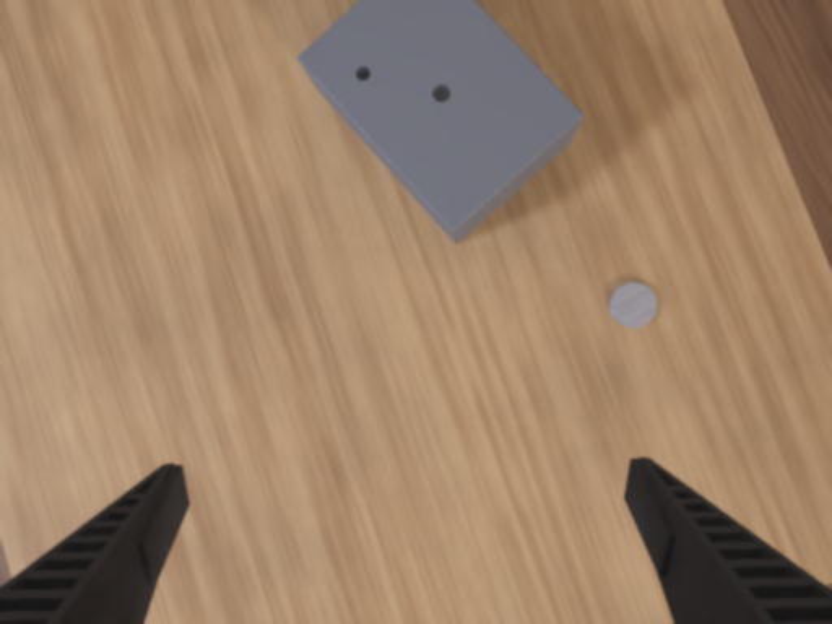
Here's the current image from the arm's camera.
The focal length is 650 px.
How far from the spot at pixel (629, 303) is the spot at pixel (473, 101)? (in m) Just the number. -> 0.10
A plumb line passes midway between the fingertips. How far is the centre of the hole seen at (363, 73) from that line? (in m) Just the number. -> 0.14
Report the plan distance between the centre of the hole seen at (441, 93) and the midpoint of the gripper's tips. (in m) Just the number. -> 0.12
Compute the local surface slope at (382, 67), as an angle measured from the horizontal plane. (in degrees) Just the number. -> 0
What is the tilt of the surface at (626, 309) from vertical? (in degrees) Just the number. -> 90
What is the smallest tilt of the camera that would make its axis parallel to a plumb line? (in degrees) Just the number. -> 6
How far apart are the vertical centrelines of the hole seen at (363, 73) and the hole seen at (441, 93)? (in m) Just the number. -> 0.03
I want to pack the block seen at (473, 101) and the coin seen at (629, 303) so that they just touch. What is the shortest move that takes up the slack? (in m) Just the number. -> 0.06
